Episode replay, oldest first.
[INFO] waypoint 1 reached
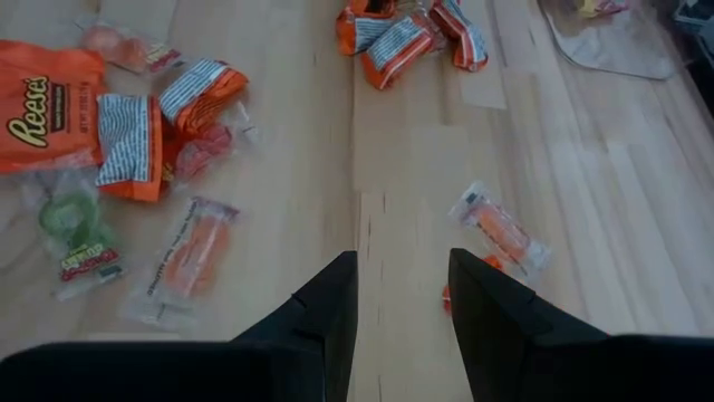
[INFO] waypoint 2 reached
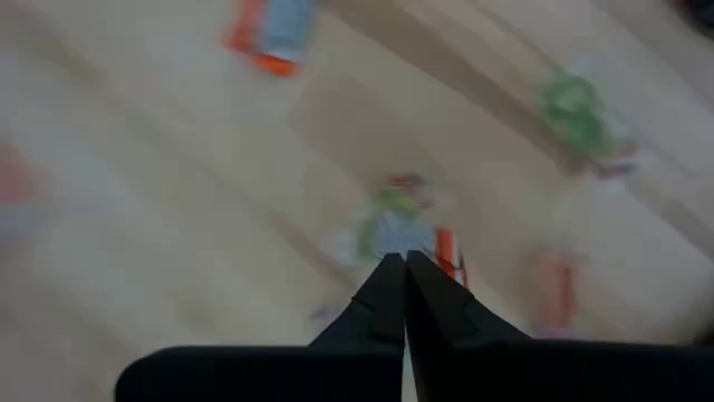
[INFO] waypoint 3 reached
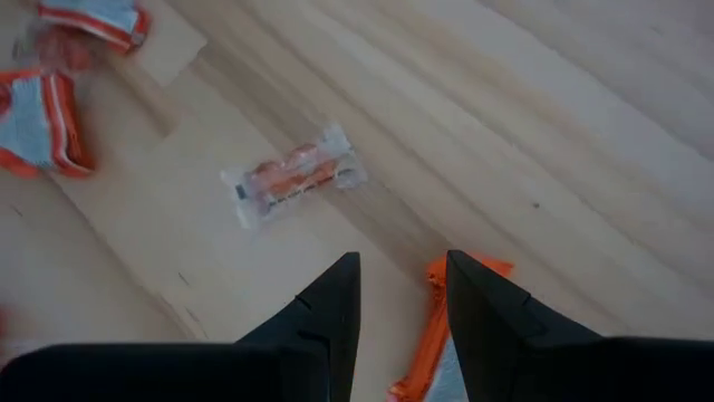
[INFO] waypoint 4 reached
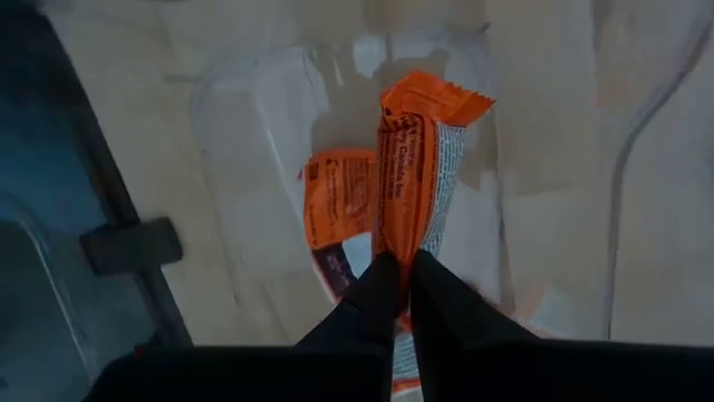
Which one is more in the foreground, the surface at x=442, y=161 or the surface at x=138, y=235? the surface at x=442, y=161
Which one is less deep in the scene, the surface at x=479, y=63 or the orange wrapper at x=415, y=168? the orange wrapper at x=415, y=168
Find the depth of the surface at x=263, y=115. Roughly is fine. 18 centimeters
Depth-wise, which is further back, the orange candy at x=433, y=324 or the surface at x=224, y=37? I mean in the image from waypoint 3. the surface at x=224, y=37
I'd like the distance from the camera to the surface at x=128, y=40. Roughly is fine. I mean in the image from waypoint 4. 17 centimeters
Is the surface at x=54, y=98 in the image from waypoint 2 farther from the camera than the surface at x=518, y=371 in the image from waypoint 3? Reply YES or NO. YES
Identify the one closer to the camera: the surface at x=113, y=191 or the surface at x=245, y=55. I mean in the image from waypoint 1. the surface at x=113, y=191
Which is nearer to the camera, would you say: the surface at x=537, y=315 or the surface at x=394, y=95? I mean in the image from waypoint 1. the surface at x=537, y=315
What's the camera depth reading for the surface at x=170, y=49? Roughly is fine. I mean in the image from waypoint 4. 17 centimeters
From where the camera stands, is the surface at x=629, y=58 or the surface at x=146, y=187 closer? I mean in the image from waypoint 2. the surface at x=629, y=58
